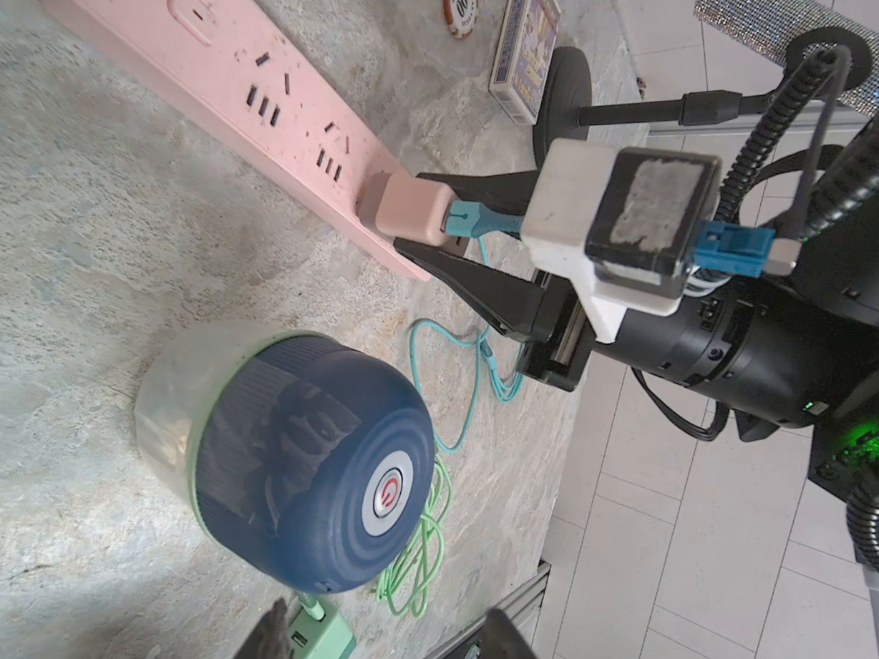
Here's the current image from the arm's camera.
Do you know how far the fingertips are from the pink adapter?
19.9 cm
